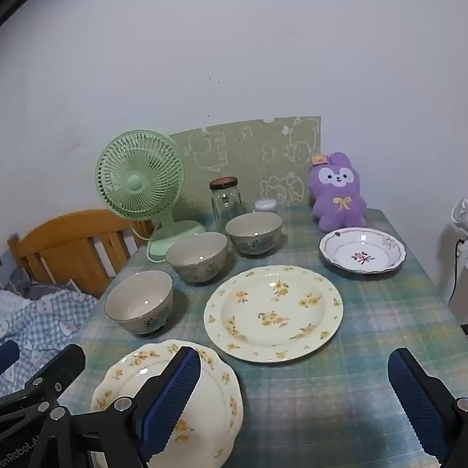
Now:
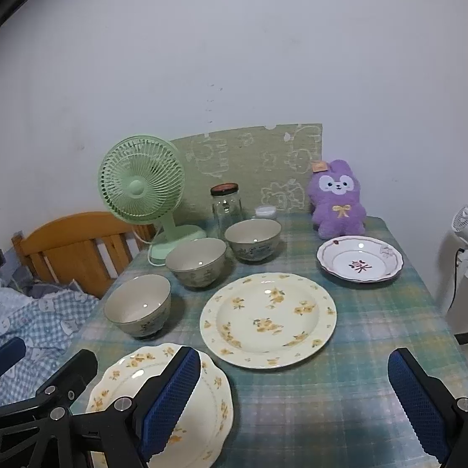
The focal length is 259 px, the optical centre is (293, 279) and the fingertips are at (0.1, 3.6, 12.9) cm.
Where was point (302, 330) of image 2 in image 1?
[309, 322]
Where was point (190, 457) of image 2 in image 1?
[201, 456]
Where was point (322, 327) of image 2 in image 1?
[329, 319]
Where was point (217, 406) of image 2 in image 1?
[226, 403]
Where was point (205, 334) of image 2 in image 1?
[210, 329]
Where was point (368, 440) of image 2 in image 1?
[382, 432]
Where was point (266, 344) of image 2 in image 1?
[273, 337]
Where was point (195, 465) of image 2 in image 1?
[206, 464]
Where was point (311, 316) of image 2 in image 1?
[317, 308]
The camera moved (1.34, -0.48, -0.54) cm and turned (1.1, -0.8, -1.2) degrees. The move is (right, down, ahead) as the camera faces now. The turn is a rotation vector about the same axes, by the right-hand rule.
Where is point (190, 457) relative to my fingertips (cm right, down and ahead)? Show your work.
In image 1: (201, 456)
Lens distortion: too large to triangulate
Depth by eye ≈ 21.7 cm
Right of the camera ≈ -11.2 cm
Down from the camera ≈ 19.4 cm
From the fingertips = (right, down, depth) - fingertips = (-11.2, 19.4, 21.7) - (0.1, 3.6, 12.9) = (-11.3, 15.8, 8.8) cm
Between the fingers? no
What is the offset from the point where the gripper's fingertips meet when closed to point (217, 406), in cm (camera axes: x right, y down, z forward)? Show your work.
In image 1: (226, 403)
Lens distortion: too large to triangulate
Depth by eye ≈ 26.8 cm
Right of the camera ≈ -8.9 cm
Down from the camera ≈ 15.0 cm
From the fingertips = (right, down, depth) - fingertips = (-8.9, 15.0, 26.8) - (0.1, 3.6, 12.9) = (-9.0, 11.4, 13.9) cm
Between the fingers? no
